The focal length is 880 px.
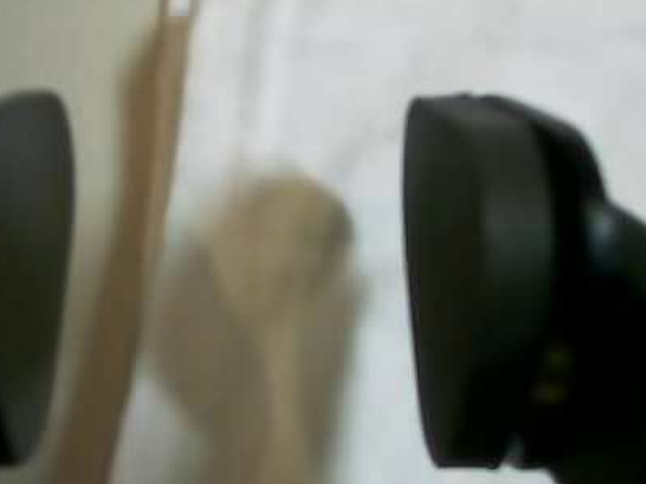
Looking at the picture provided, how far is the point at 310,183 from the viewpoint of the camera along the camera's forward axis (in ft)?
0.511

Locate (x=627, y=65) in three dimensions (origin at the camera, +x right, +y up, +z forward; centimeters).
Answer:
(5.0, 3.0, 14.9)

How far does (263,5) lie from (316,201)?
3.7 centimetres

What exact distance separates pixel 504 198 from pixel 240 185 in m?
0.079

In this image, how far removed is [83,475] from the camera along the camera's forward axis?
156 millimetres

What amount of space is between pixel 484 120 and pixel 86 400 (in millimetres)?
96

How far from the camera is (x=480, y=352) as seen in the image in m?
0.087

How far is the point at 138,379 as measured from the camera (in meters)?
0.156

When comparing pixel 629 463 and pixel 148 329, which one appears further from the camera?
pixel 148 329

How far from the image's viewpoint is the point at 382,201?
154mm

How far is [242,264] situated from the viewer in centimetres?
15.6

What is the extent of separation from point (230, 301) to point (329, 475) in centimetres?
3.4

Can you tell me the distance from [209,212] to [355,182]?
27 mm

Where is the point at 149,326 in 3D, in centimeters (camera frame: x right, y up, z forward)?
(-3.1, -1.5, 15.7)

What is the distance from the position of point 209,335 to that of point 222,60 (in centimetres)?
5.0

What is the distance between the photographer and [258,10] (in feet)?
0.520

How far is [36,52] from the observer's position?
0.543 feet

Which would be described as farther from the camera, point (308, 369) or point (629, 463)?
point (308, 369)

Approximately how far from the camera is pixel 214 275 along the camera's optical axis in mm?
156

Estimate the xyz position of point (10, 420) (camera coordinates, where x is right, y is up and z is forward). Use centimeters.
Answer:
(-3.4, -1.9, 9.5)
